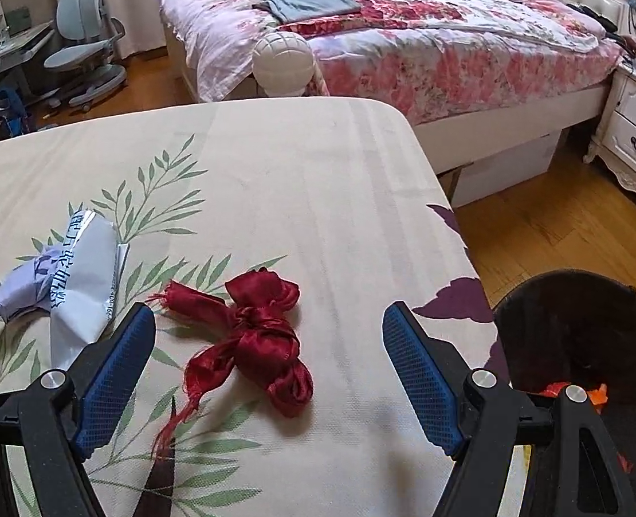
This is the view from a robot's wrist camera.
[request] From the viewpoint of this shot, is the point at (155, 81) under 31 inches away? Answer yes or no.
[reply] no
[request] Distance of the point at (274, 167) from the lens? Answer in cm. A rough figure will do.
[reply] 23
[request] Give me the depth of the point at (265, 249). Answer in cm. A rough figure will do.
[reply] 19
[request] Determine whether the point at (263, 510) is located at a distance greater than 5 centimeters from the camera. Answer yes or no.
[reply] yes
